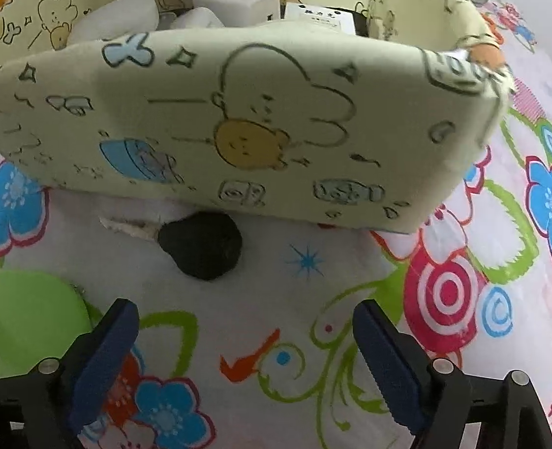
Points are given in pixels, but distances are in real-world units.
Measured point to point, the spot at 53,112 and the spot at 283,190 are 7.8 centimeters apart.
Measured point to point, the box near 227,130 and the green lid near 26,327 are 14.3 centimeters apart.
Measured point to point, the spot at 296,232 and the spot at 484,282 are 10.6 centimeters apart.
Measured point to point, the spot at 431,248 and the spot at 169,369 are 13.5 centimeters apart.
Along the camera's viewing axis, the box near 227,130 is 7.0 centimeters out.
